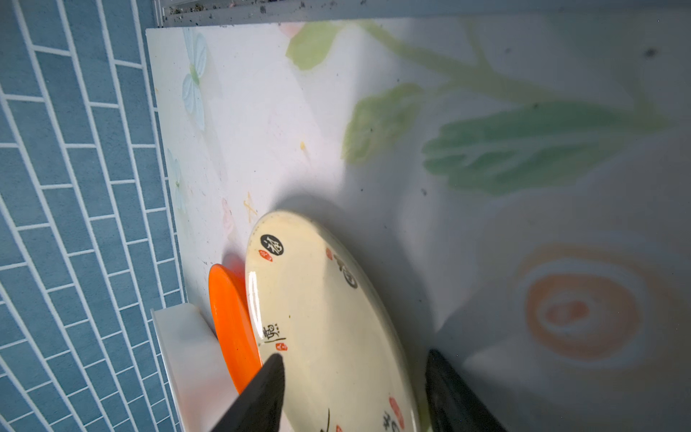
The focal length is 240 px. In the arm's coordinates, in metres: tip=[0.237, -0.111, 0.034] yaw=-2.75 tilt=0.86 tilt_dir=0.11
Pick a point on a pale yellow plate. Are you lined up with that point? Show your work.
Pale yellow plate: at (317, 314)
Spot straight below the gripper: (379, 342)
Offset right in the image ≈ -0.049 m
Offset up in the image ≈ -0.011 m (measured parallel to the ground, though from here the point appears above the landing spot)
Image right, in the arm's axes = (cos(yaw), sin(yaw)) = (cos(-2.75), sin(-2.75)) = (-0.924, -0.382)
Image up, in the arm's axes = (-sin(yaw), cos(yaw)) = (0.382, -0.924)
Move = offset right · image right + offset up · image up = -0.049 · (-0.924, -0.382) + (-0.011) · (0.382, -0.924) = (0.041, 0.029) m
New position = tip + move = (0.237, -0.111) + (0.041, 0.029) = (0.278, -0.082) m
Length of the move = √(0.041² + 0.029²) = 0.050 m
Lined up (within 0.02 m)? 0.050 ≥ 0.02, so no
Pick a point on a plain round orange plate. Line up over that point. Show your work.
Plain round orange plate: at (234, 332)
Spot straight below the gripper: (379, 342)
Offset right in the image ≈ -0.225 m
Offset up in the image ≈ -0.118 m (measured parallel to the ground, though from here the point appears above the landing spot)
Image right, in the arm's axes = (cos(yaw), sin(yaw)) = (cos(-2.75), sin(-2.75)) = (-0.924, -0.382)
Image up, in the arm's axes = (-sin(yaw), cos(yaw)) = (0.382, -0.924)
Move = offset right · image right + offset up · image up = -0.225 · (-0.924, -0.382) + (-0.118) · (0.382, -0.924) = (0.163, 0.195) m
New position = tip + move = (0.237, -0.111) + (0.163, 0.195) = (0.400, 0.084) m
Length of the move = √(0.163² + 0.195²) = 0.254 m
Lined up before the move (within 0.02 m)? 0.254 ≥ 0.02, so no
